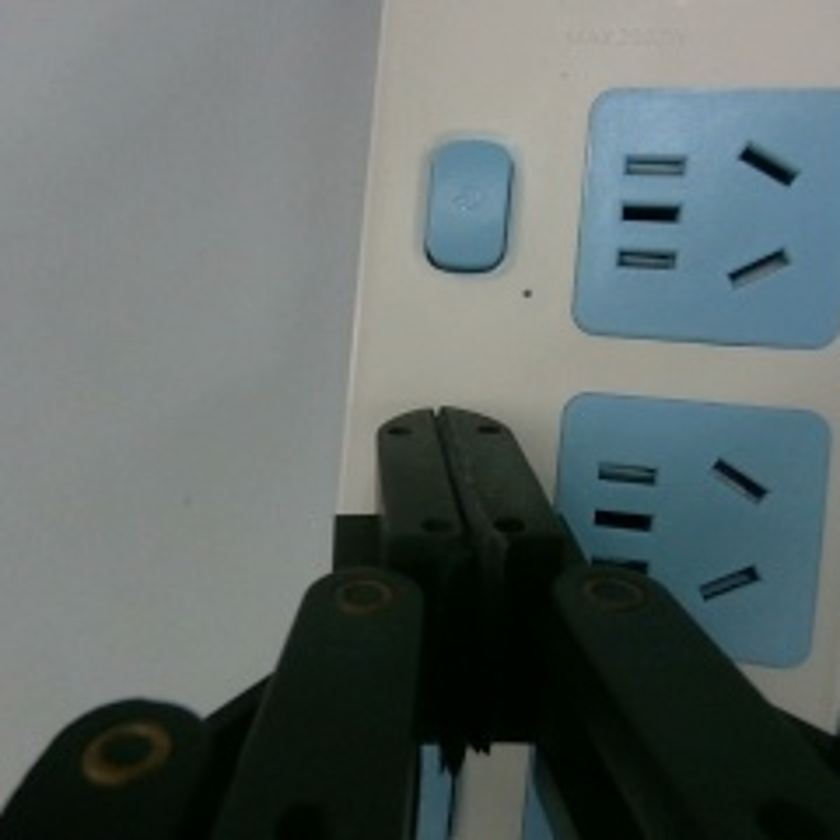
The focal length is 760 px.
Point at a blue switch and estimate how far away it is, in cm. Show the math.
Location: (467, 204)
Edge pixels: (463, 272), (473, 143)
Span in the image = √((473 − 463)² + (272 − 143)²) = 129 px
Physical span ≈ 1.8 cm
Depth = focal length × physical span / span in the image = 760 × 1.8 / 129 = 10.6 cm
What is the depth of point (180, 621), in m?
0.149
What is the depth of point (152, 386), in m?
0.151
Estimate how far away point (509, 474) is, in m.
0.082
